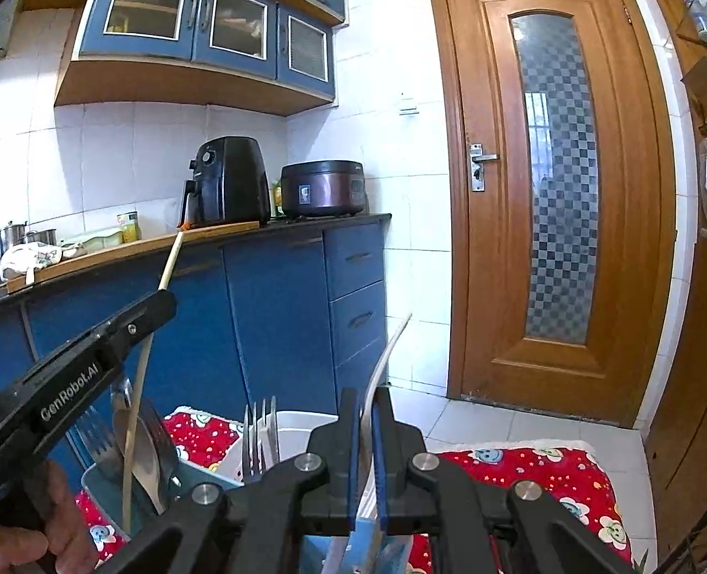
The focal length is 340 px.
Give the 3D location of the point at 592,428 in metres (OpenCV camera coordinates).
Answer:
(0.968, 0.553, 1.001)

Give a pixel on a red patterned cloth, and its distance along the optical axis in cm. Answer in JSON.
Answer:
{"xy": [541, 471], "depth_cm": 26.3}

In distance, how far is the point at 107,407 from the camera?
1.580 feet

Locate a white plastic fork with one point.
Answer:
(372,381)

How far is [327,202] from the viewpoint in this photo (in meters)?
1.141

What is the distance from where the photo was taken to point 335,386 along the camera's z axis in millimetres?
1162

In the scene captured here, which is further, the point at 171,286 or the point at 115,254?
the point at 171,286

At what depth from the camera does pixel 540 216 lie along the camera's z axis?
1.035 meters

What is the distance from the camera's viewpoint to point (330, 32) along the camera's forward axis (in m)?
1.226

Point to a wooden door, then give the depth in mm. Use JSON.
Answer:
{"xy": [551, 181], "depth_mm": 981}

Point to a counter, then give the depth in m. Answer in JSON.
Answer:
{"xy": [275, 284], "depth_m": 0.875}

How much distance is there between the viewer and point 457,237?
121.1cm

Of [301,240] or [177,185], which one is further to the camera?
[177,185]

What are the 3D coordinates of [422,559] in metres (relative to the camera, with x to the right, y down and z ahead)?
(0.056, 0.224, 0.203)

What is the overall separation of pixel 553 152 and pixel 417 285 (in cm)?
76.6

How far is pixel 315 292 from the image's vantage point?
1.027 m

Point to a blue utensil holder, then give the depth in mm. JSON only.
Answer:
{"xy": [106, 485], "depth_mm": 142}

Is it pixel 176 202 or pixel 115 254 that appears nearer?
pixel 115 254

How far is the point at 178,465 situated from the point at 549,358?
1.293m

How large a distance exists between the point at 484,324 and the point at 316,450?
4.155 ft

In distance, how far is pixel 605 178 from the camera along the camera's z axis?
863 millimetres

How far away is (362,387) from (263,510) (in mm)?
1323

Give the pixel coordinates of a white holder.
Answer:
[302,425]
